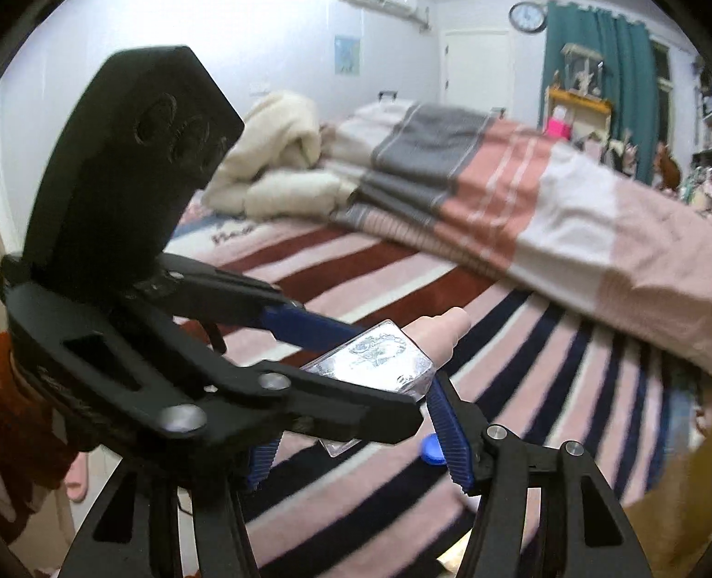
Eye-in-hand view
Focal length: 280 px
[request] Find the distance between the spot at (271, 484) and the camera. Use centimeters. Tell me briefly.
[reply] From where the picture was taken, the spot at (271, 484) is about 19.4 centimeters away.
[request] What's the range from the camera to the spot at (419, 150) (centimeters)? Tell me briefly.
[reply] The distance between the lens and the spot at (419, 150) is 54.8 centimeters.
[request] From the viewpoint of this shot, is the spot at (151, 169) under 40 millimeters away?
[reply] No
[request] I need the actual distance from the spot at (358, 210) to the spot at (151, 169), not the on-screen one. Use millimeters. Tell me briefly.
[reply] The 3D distance between the spot at (358, 210) and the spot at (151, 169) comes to 541 millimeters.
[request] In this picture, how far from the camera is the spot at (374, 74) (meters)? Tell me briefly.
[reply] Relative to the camera, the spot at (374, 74) sits at a depth of 2.130 meters.
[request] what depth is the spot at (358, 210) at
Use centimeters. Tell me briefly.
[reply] The spot at (358, 210) is at a depth of 59.4 centimeters.
